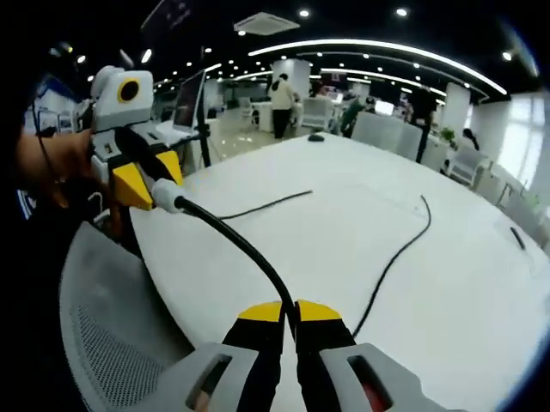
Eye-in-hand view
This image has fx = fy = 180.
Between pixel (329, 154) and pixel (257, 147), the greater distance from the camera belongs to pixel (257, 147).
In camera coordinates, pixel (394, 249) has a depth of 0.332 m.
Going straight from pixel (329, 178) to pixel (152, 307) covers 0.597 m.
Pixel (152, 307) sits 0.220 m from the camera.
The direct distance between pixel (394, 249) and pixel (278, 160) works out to 0.532 m.
